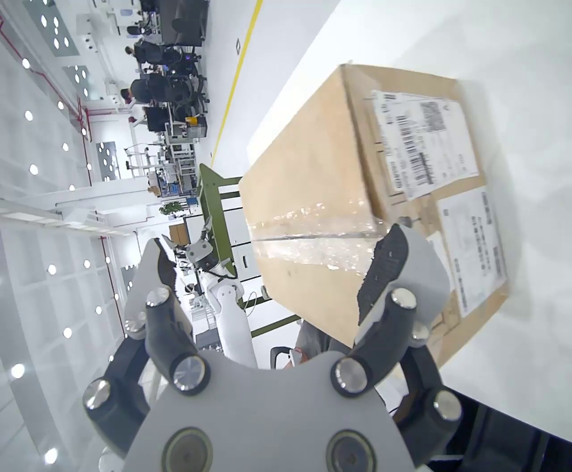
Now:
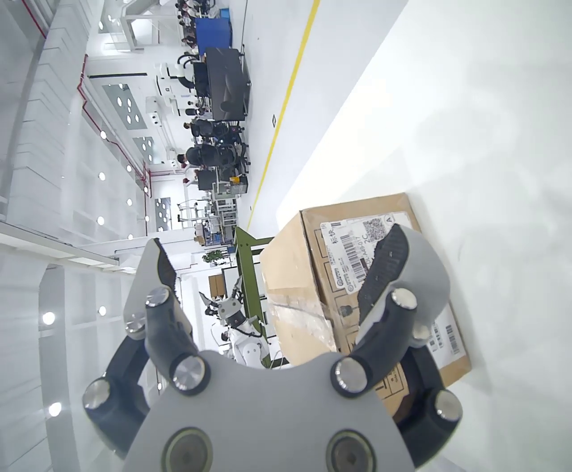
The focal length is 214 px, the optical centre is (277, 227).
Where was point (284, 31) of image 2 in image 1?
out of view
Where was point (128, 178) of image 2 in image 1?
[61, 118]
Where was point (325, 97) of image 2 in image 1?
[302, 18]
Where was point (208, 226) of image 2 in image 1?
[163, 175]
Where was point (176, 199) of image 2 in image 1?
[122, 143]
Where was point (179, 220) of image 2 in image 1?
[129, 167]
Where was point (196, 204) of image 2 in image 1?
[147, 150]
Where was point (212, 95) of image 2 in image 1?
[160, 9]
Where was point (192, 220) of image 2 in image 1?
[143, 167]
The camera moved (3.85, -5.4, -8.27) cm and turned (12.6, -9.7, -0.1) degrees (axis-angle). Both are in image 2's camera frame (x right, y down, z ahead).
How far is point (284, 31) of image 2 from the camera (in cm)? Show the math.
In image 1: out of view, so can't triangulate
Estimated depth ~ 203.6 cm
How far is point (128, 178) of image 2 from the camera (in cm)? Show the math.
In image 1: (61, 118)
Lens distortion: too large to triangulate
Estimated depth ~ 651.2 cm
